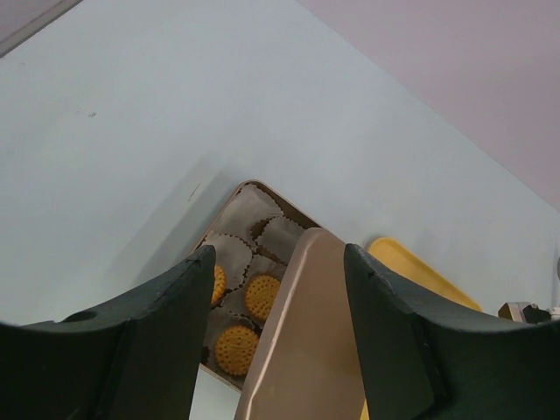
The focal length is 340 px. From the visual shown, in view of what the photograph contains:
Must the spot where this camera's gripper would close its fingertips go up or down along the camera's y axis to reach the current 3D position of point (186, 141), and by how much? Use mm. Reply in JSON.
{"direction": "up", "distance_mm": 103}

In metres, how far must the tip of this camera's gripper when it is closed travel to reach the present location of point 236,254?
0.231

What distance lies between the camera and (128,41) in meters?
0.419

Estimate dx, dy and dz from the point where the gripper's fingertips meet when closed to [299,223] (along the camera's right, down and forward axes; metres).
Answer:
(0.021, -0.005, 0.251)

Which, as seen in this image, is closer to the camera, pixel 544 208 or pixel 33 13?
pixel 33 13

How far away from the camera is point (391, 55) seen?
555 mm

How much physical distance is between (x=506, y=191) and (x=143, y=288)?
68.6cm

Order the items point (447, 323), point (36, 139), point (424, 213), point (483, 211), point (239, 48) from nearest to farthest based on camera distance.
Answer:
1. point (447, 323)
2. point (36, 139)
3. point (239, 48)
4. point (424, 213)
5. point (483, 211)

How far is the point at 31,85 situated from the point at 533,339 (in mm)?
461

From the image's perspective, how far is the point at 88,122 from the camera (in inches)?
14.61

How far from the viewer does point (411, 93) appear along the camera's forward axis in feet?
1.950

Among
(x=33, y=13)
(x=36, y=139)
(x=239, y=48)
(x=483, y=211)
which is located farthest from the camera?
(x=483, y=211)

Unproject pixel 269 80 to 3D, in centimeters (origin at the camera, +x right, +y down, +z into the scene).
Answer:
(-1.9, -18.7, 48.4)

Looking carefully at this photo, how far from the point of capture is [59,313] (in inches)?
12.22

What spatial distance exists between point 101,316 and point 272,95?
1.459 ft

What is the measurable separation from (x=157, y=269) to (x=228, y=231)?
83 millimetres

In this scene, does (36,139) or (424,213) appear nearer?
(36,139)

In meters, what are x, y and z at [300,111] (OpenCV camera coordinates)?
(0.025, -0.145, 0.489)

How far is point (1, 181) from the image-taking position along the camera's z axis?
323 mm

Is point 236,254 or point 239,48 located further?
point 239,48

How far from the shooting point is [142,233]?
359mm

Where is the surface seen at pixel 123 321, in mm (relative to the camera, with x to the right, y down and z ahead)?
(-33, 22, 69)

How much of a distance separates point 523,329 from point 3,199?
1.329 feet

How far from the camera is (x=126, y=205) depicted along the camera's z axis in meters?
0.361

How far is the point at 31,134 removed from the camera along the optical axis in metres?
0.345

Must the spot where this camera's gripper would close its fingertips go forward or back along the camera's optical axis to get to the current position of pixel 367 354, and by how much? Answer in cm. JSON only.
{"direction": "back", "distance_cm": 3.8}

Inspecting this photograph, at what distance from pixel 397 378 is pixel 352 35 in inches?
23.05
